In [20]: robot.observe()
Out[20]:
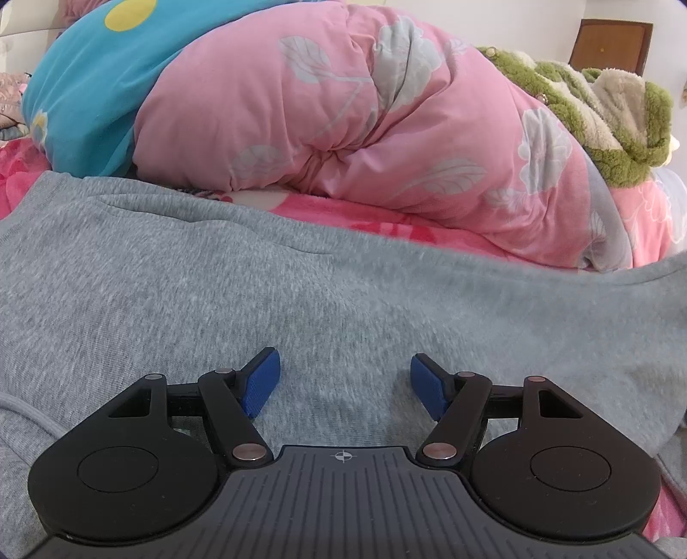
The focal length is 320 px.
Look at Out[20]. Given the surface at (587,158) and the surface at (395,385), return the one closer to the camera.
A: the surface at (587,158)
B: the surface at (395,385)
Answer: B
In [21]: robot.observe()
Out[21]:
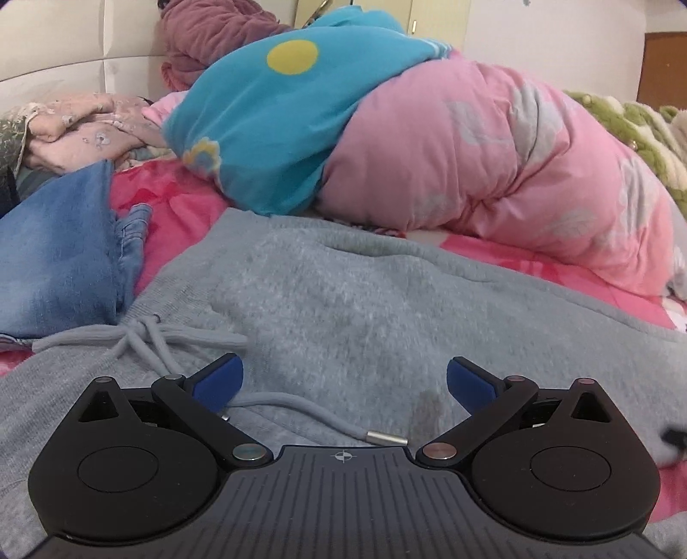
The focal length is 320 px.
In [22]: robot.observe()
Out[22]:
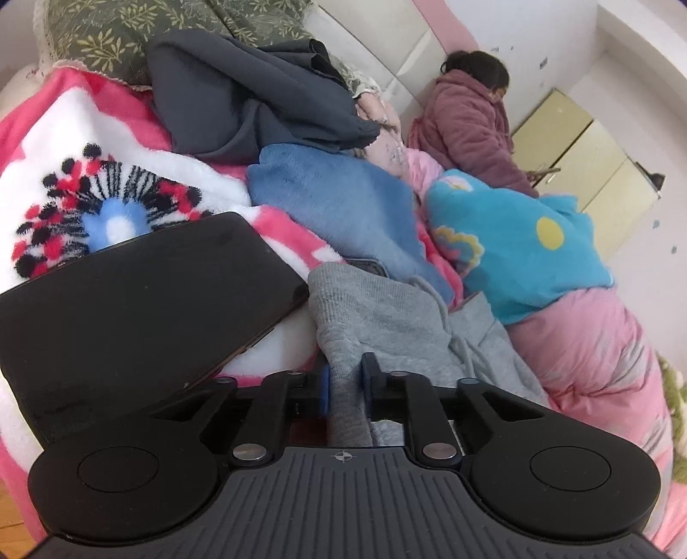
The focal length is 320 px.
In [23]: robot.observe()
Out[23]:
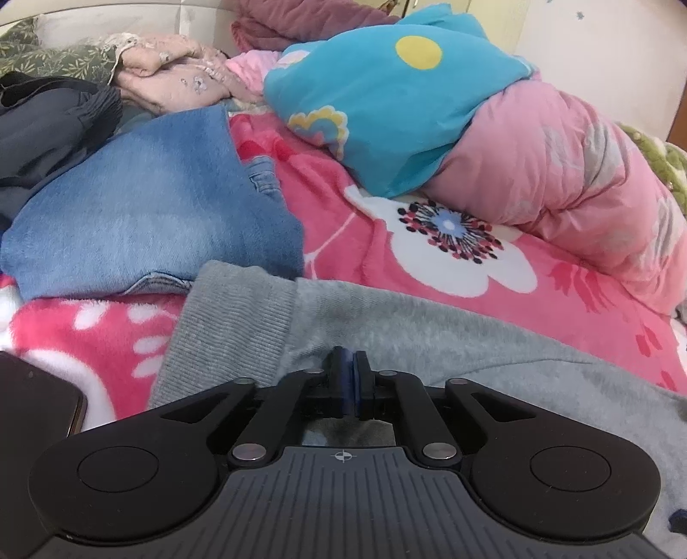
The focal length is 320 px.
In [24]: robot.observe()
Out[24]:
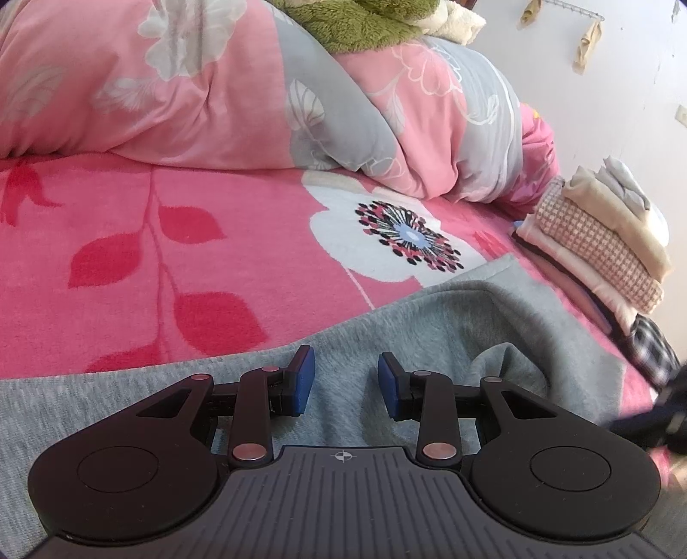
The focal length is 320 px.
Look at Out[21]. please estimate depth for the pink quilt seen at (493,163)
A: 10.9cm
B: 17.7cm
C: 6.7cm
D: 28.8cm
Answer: D
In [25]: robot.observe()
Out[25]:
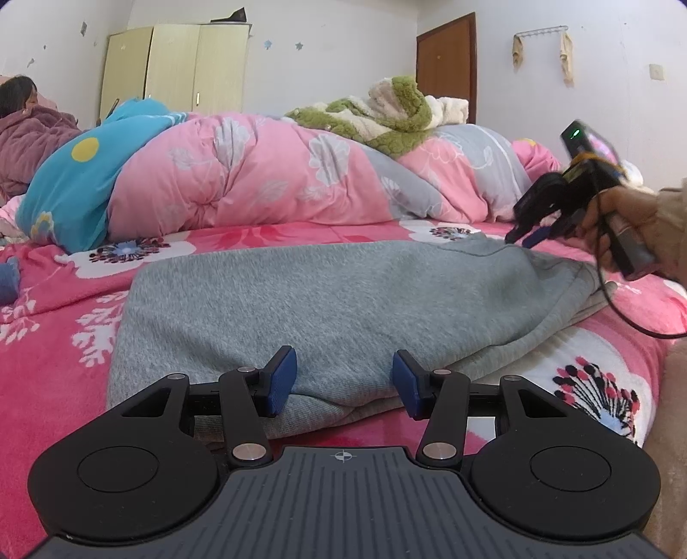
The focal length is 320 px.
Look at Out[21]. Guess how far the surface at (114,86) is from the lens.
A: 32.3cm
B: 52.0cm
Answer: B
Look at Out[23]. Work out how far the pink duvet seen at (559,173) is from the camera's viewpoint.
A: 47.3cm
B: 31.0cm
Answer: B
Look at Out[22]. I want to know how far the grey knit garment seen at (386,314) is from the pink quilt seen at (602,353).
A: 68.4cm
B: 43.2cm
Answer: B
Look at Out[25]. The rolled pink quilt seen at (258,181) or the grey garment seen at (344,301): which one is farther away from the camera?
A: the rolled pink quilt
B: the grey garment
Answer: A
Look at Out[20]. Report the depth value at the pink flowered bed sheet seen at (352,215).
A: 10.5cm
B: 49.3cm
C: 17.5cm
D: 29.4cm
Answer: D
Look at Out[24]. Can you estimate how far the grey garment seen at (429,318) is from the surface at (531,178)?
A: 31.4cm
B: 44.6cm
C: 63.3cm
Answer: C
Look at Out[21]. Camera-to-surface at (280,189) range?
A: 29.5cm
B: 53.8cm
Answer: A
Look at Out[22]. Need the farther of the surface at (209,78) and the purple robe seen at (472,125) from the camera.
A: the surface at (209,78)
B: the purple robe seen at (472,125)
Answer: B
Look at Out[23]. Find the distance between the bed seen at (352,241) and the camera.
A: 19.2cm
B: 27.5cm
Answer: B
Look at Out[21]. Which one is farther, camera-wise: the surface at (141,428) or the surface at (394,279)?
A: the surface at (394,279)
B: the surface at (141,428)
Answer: A
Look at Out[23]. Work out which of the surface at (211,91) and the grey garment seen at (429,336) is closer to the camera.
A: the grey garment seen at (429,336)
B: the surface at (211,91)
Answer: A
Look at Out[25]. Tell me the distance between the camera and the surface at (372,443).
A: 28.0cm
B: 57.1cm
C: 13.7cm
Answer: C
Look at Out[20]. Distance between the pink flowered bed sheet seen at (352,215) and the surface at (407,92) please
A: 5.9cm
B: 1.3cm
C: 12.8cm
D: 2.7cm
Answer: C
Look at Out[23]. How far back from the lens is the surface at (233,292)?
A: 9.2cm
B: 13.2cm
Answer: B
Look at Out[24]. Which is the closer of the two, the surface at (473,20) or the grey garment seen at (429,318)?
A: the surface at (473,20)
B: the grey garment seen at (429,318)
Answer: B
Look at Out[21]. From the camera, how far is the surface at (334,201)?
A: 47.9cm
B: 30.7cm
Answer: B
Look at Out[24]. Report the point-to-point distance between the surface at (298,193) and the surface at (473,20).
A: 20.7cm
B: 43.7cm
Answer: B
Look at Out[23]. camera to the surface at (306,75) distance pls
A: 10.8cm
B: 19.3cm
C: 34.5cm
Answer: C
